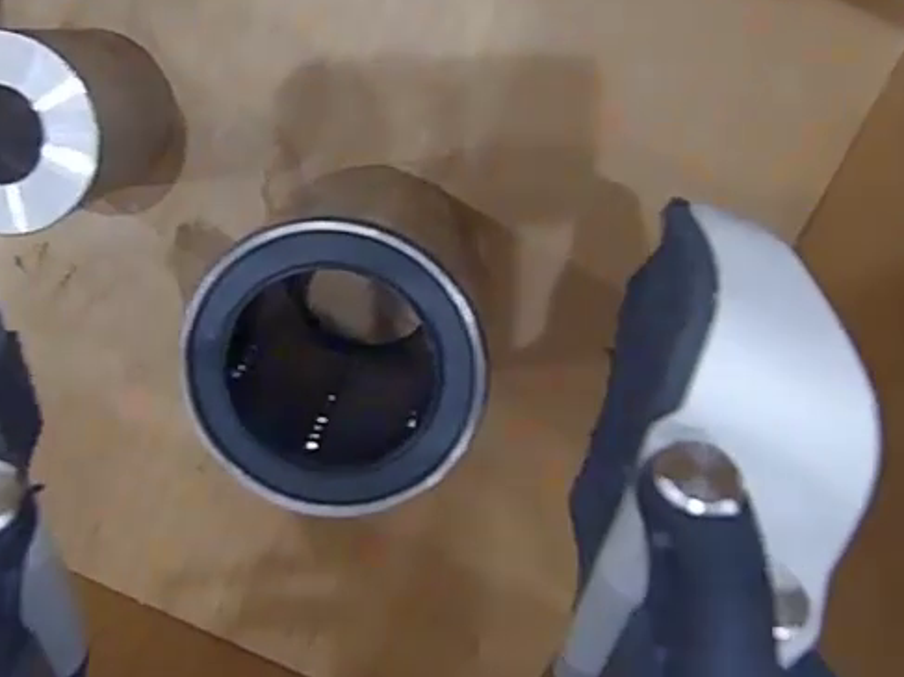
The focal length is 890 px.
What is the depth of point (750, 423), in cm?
8.7
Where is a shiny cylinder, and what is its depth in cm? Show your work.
Location: (19, 134)
Endpoints: (2, 30), (72, 210)
Apparent size = √((72 - 2)² + (210 - 30)²) = 193 px
Real size ≈ 3.4 cm
Depth = focal length × real size / apparent size = 890 × 3.4 / 193 = 15.7 cm
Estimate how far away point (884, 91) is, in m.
0.183
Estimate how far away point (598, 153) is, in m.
0.197
